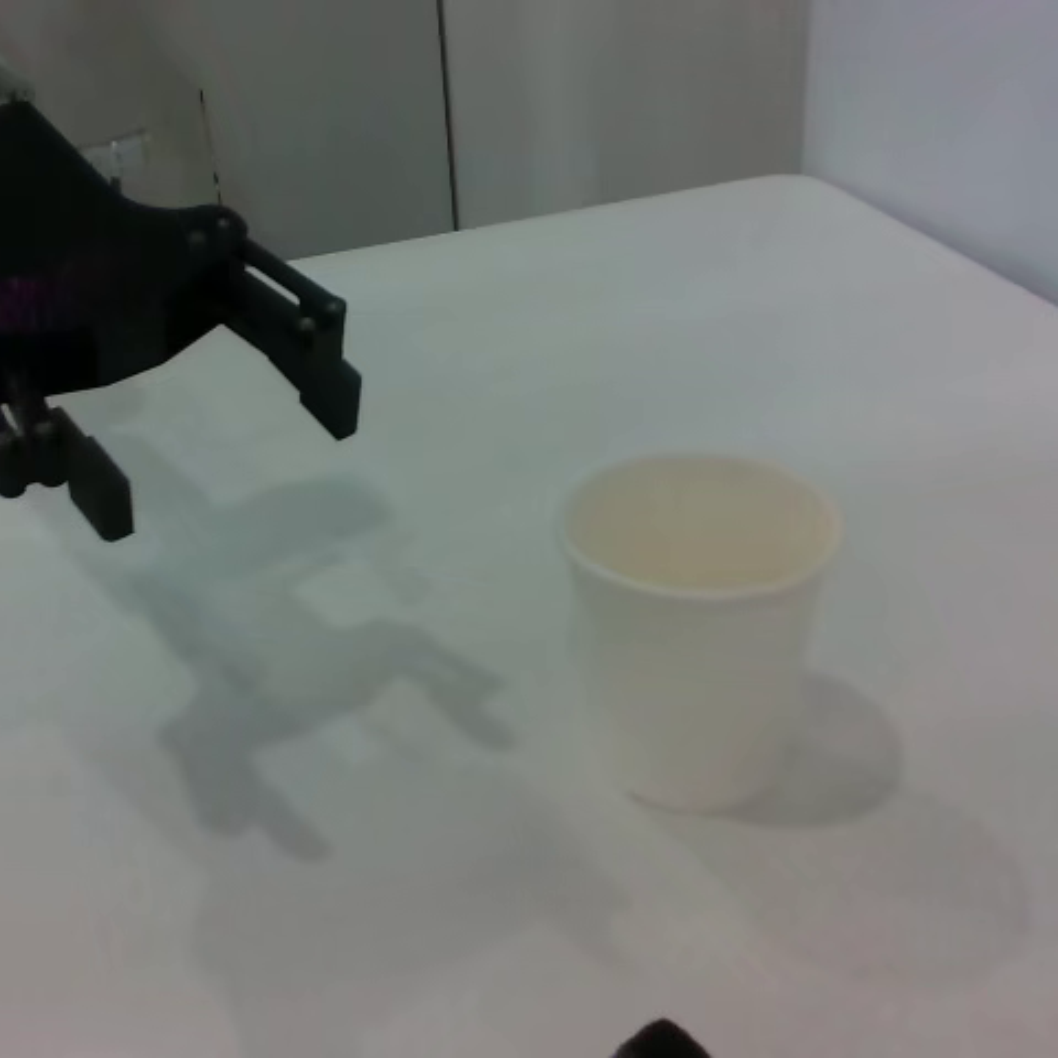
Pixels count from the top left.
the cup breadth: 6 cm
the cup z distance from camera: 34 cm
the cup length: 10 cm
